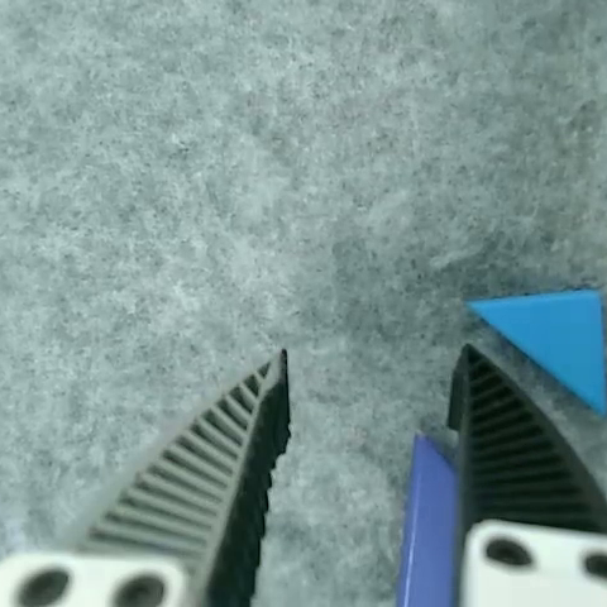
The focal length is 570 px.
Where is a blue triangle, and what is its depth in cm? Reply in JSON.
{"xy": [557, 328], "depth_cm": 14.8}
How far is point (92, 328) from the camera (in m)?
0.165
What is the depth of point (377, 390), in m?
0.158
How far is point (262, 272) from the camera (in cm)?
16.1
